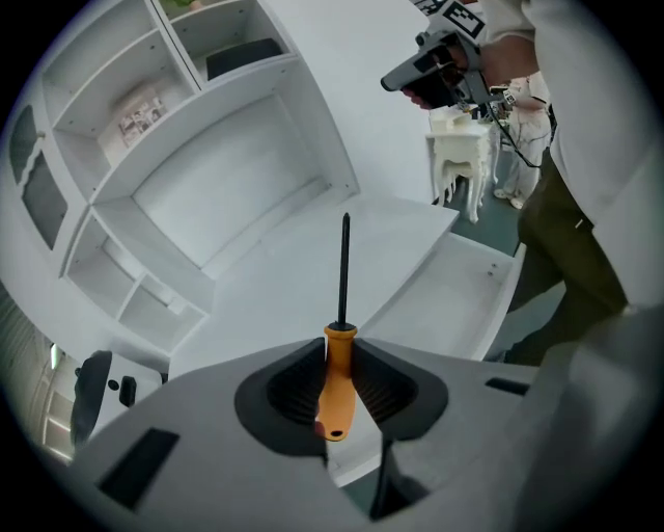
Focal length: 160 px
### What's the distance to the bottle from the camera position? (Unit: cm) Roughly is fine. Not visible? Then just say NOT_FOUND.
NOT_FOUND

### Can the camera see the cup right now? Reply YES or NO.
NO

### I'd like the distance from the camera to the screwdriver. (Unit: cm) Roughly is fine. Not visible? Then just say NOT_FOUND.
10 cm

